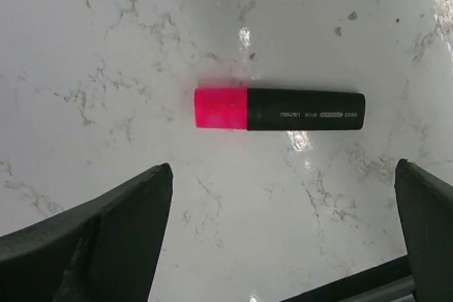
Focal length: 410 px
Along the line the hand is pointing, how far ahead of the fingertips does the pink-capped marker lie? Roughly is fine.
8 cm.

